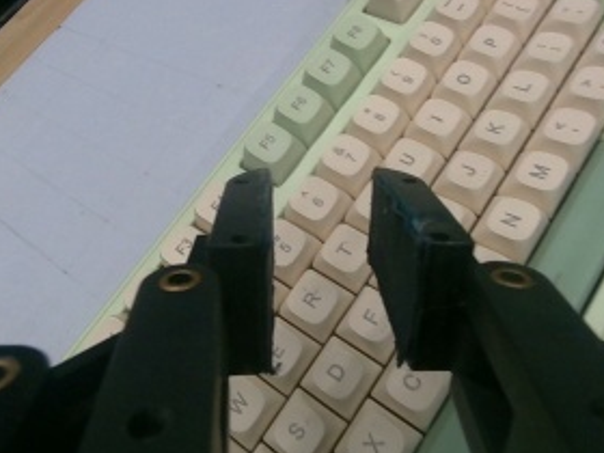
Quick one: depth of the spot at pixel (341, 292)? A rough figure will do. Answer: Somewhere near 6 inches.
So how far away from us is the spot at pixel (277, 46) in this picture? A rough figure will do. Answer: The depth is 10 inches.
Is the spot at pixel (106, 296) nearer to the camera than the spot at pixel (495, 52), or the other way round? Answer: The spot at pixel (495, 52) is closer to the camera.
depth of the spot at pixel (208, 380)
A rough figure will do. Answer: I'd say 2 inches.
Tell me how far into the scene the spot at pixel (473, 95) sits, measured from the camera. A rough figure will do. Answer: I'd estimate 6 inches.
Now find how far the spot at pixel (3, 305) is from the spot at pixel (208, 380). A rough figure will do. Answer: About 8 inches.
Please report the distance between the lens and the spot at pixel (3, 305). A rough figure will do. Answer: The depth is 8 inches.
